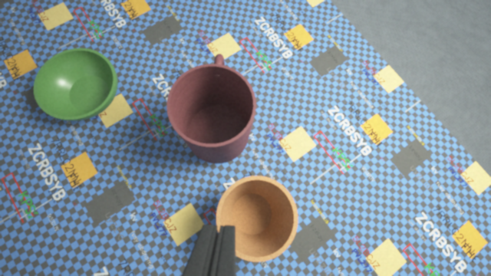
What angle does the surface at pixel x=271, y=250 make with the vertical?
9 deg

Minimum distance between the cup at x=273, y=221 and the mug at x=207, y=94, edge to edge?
0.03 m

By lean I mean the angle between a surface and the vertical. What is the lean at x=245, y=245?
10 deg

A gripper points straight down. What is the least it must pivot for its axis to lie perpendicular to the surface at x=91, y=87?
0 deg

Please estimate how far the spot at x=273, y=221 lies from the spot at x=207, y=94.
0.19 m

